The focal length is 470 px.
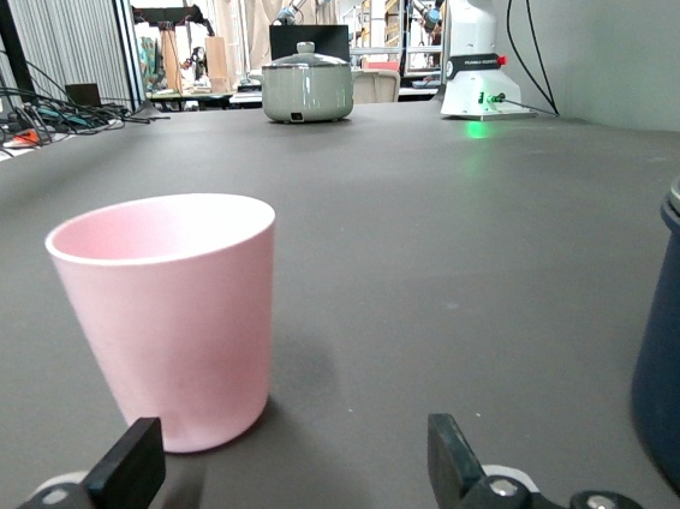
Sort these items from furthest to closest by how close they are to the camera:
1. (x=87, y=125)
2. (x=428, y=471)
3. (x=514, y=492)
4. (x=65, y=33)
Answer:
(x=65, y=33)
(x=87, y=125)
(x=428, y=471)
(x=514, y=492)

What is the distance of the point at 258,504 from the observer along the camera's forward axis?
0.146 meters

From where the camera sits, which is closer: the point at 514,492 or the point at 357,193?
the point at 514,492

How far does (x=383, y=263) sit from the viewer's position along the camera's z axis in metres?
0.330

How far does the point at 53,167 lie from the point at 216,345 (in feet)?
2.483

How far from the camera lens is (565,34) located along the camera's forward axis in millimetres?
1097

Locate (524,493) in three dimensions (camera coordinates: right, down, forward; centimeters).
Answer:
(4.1, 5.4, 10.2)

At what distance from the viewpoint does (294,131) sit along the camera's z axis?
1061mm

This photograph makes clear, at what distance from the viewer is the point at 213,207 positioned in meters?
0.191

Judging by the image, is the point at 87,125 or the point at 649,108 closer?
the point at 649,108

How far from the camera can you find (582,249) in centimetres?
34.1

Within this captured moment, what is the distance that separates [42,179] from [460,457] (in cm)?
72.4

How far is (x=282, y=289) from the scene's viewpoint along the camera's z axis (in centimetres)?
29.4

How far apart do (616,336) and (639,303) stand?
4.6cm

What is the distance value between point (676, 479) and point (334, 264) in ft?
0.732

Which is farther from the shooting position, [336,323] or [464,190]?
[464,190]

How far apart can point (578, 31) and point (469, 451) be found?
3.888ft

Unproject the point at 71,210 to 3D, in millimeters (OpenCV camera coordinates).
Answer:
(-288, -47, 490)

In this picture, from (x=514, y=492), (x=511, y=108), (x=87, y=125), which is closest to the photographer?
(x=514, y=492)

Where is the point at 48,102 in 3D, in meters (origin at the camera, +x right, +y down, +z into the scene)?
(-0.810, -0.423, 1.280)

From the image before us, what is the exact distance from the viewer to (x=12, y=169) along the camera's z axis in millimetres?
738

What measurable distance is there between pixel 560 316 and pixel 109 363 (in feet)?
0.724

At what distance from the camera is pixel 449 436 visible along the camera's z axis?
13.4 centimetres
